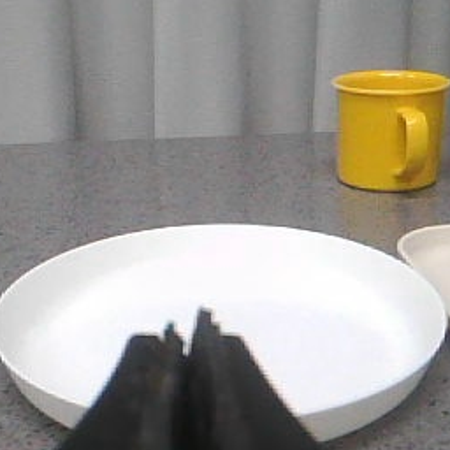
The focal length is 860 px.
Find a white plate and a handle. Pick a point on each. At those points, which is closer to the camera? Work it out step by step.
White plate: at (341, 326), depth ~ 37.7 cm
Handle: at (417, 129), depth ~ 52.4 cm
Compare the depths: 37.7 < 52.4
Closer: white plate
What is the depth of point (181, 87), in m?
0.718
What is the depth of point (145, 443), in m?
0.088
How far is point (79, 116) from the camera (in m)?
0.734
